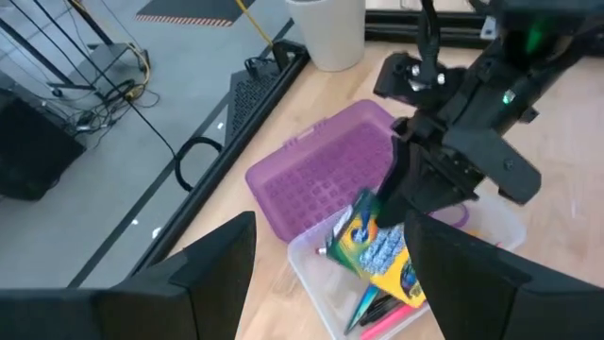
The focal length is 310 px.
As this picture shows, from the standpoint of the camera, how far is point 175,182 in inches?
70.98

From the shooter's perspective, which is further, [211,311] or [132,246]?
[132,246]

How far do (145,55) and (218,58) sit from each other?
83.3 centimetres

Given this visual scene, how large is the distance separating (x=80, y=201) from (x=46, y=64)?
1.507m

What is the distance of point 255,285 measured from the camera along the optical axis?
1.198ft

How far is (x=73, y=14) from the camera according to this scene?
9.670 ft

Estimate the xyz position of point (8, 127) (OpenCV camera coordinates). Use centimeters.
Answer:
(-179.4, -27.7, 183.2)

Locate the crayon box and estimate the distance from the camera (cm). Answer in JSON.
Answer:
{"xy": [378, 247], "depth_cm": 26.5}

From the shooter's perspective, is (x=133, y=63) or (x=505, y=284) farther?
(x=133, y=63)

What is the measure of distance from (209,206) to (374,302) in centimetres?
26.9

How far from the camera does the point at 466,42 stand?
19.34 inches

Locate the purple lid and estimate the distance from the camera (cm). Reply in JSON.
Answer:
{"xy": [321, 170], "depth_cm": 41.6}

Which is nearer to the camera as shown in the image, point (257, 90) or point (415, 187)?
point (415, 187)

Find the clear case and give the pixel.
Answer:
[316, 260]

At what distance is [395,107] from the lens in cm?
46.9

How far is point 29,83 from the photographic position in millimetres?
2625

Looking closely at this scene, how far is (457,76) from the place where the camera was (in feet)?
0.742

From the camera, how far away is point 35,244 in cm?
183.2

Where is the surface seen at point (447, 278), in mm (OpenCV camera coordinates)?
(38, 28, 80)

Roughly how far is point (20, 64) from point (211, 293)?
367.4 cm
